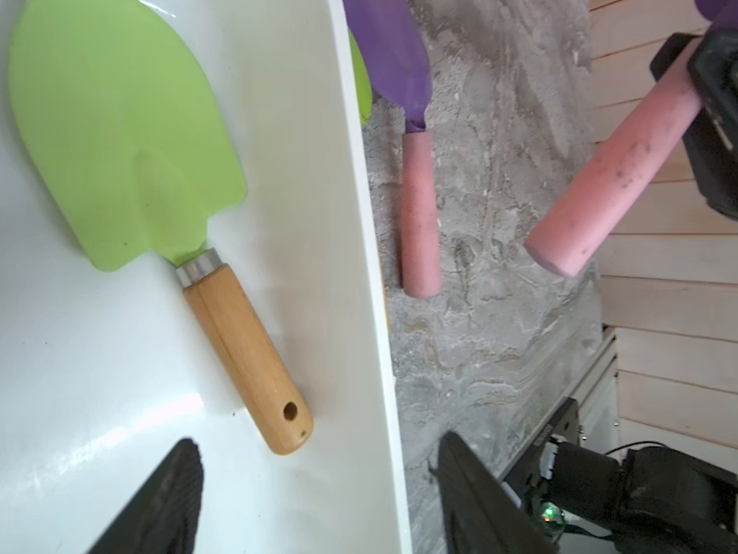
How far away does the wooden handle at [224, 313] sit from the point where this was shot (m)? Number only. 0.159
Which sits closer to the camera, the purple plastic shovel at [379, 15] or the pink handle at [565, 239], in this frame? pink handle
